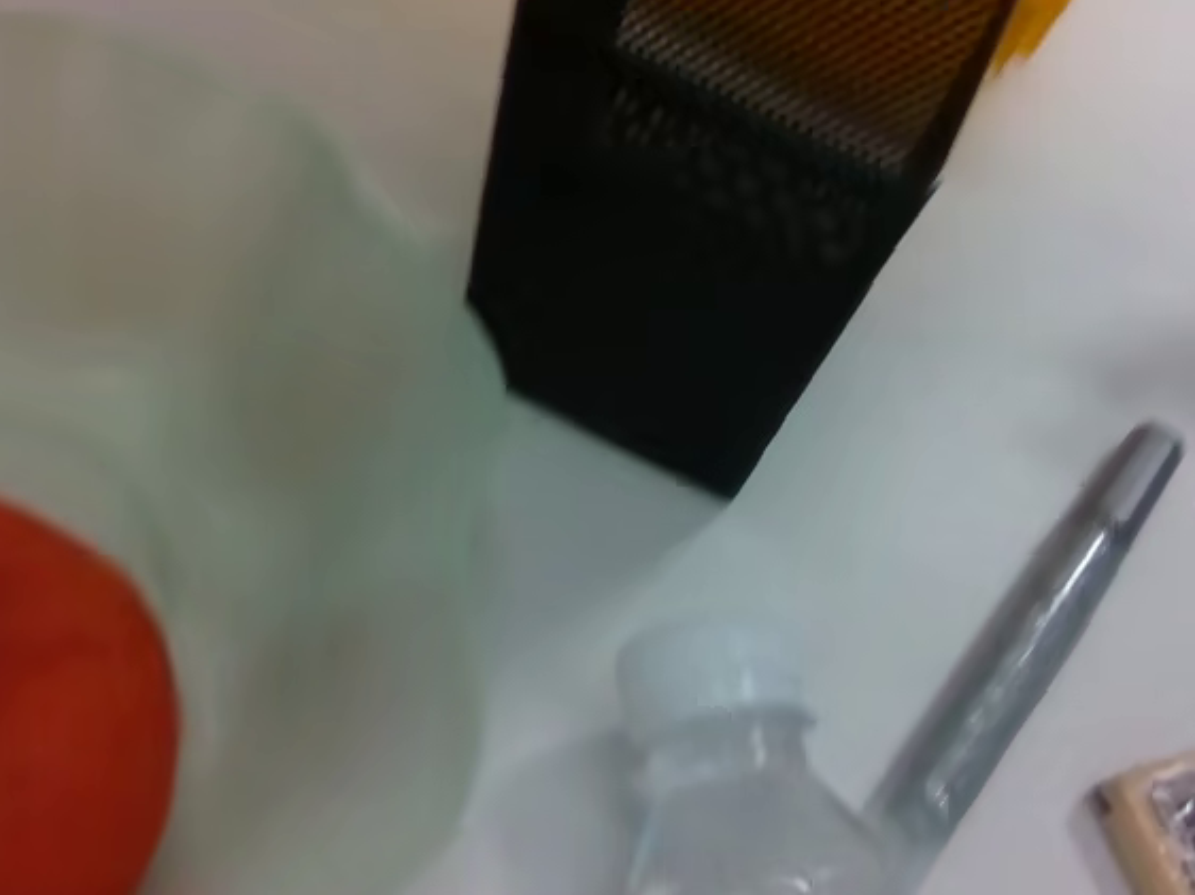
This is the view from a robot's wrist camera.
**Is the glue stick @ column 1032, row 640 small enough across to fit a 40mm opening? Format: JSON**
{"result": true}

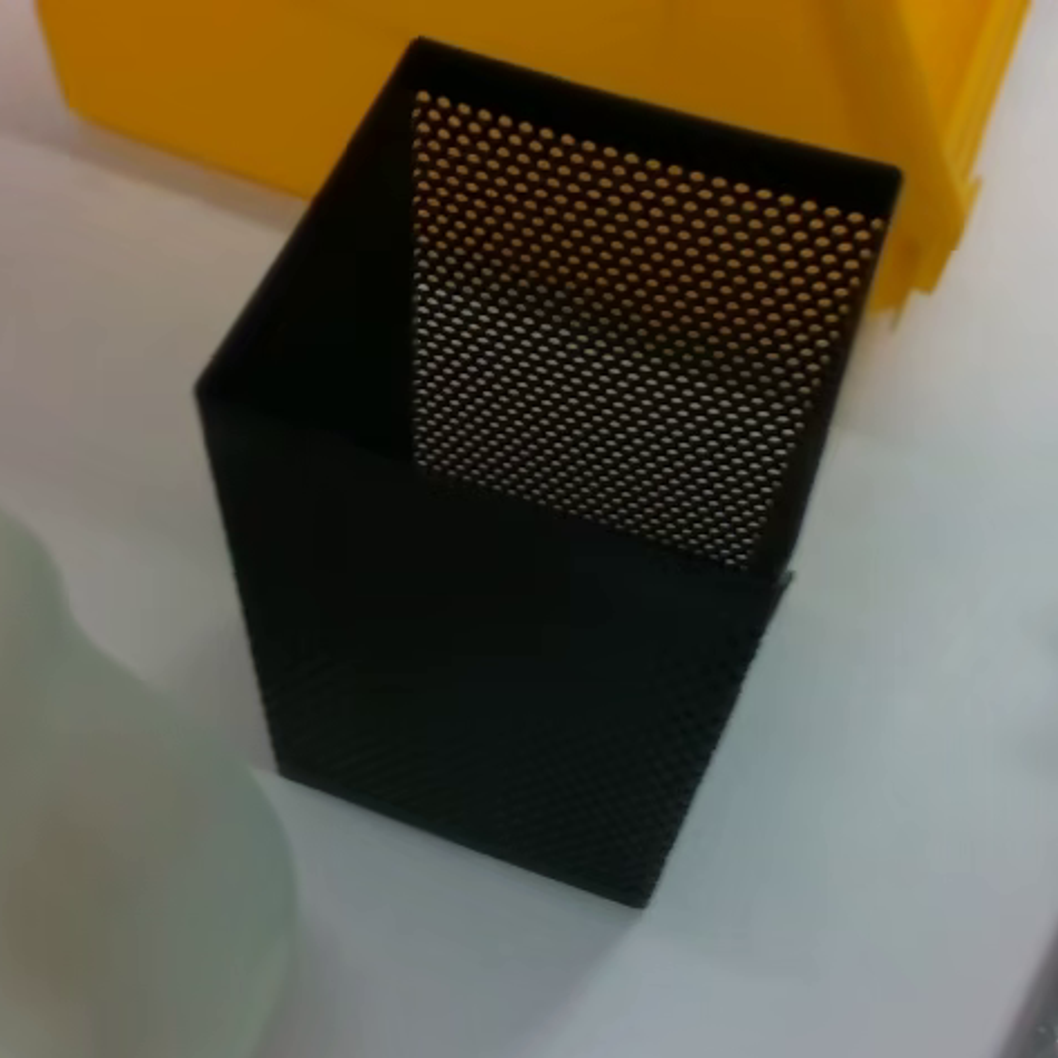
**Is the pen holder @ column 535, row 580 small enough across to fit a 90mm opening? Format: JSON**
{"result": true}

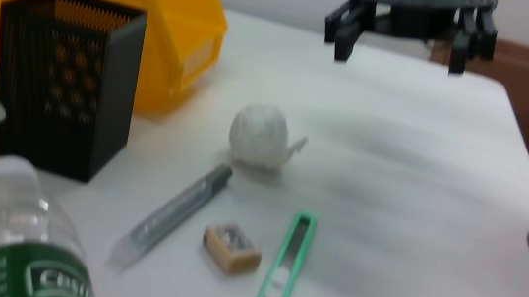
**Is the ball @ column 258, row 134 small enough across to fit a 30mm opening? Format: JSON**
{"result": false}

